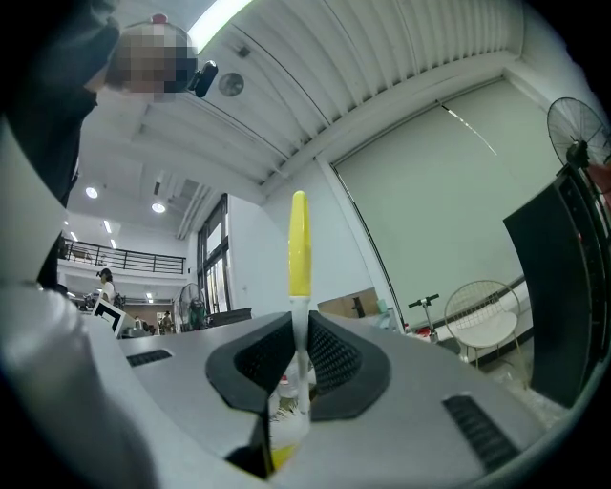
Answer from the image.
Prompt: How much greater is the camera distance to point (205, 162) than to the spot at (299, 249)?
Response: 4.8 feet.

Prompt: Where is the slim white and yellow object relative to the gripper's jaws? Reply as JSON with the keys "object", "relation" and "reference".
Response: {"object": "slim white and yellow object", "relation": "between", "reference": "black gripper jaws"}

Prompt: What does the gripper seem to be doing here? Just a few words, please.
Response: Holding a slim object upright

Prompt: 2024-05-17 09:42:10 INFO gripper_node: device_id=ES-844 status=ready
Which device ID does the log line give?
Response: The log line gives the device ID as ES-844.

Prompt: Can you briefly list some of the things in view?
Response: Gripper, yellow-tipped stick, fans, round-backed chair, railing, ceiling lights

